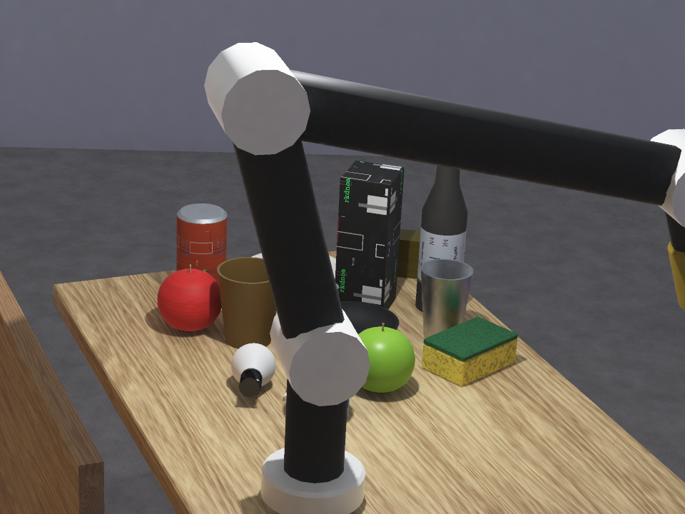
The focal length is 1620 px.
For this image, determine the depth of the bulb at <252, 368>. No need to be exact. 1.9 meters.
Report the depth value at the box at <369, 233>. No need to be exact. 2.1 meters.
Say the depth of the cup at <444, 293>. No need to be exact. 2.0 meters.
